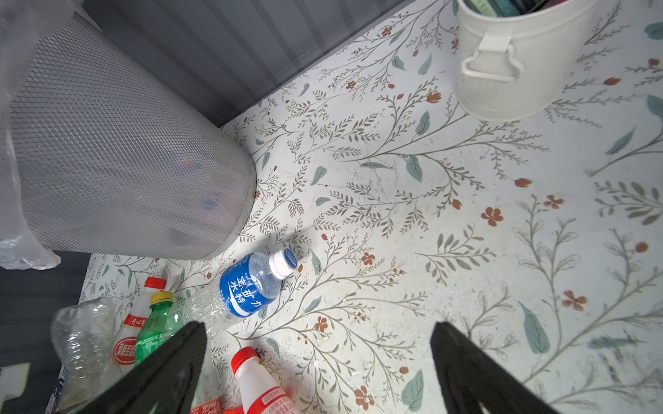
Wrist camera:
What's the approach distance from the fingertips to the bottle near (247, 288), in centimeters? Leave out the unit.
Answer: 13.7
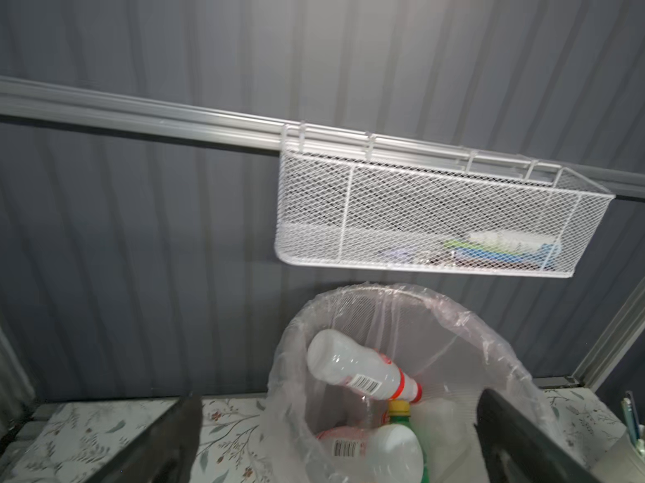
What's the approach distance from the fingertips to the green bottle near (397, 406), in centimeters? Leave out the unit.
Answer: 18.9
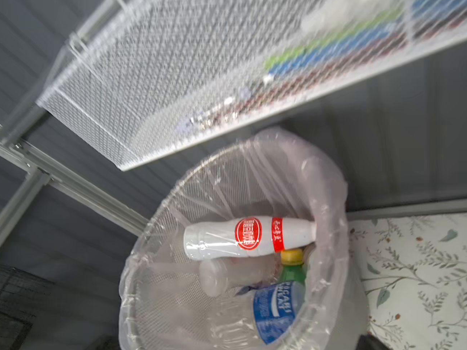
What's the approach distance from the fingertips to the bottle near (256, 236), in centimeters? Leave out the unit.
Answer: 20.5
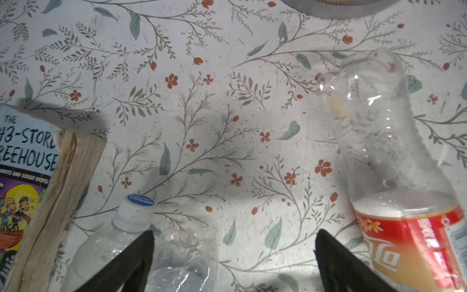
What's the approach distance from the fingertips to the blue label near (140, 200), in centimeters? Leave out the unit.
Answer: 5.6
